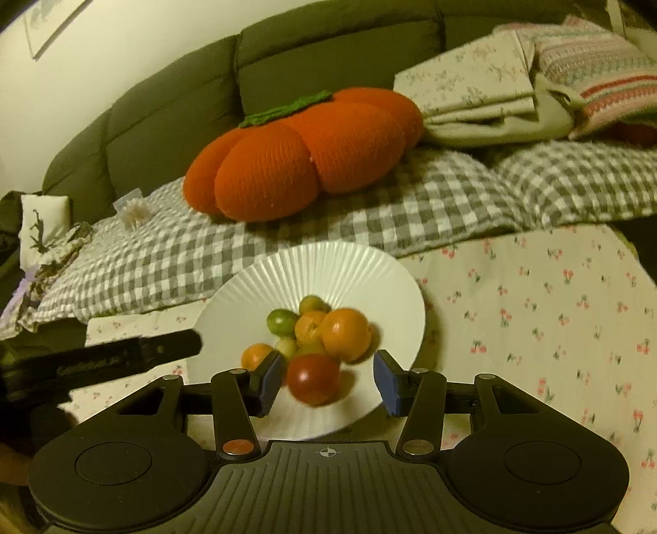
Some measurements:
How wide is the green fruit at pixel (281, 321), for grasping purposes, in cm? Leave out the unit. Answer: 2.7
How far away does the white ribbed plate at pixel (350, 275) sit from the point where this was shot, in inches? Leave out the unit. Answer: 11.8
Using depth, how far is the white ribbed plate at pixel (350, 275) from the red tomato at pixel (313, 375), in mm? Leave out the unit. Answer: 126
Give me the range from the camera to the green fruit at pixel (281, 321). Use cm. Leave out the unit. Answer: 27.6
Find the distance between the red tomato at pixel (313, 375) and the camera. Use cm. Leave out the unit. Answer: 20.1
